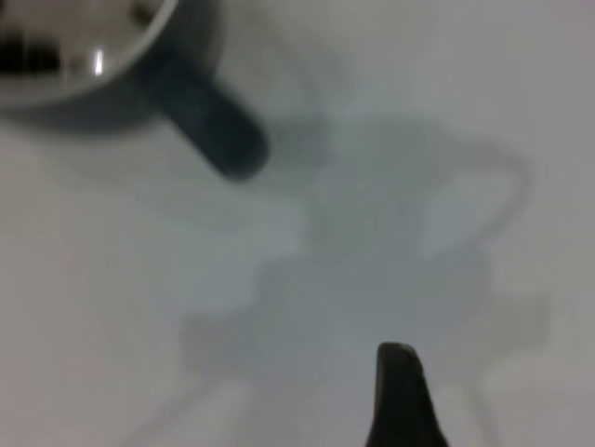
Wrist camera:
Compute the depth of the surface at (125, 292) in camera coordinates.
approx. 21.8 cm
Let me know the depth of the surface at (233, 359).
approx. 22.9 cm
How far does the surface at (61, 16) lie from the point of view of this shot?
approx. 20.9 cm
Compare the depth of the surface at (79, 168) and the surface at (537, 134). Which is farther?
the surface at (537, 134)
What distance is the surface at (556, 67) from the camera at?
approx. 24.6 cm
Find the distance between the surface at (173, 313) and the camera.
approx. 22.2 cm
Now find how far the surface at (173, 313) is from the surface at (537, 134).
approx. 17.2 cm
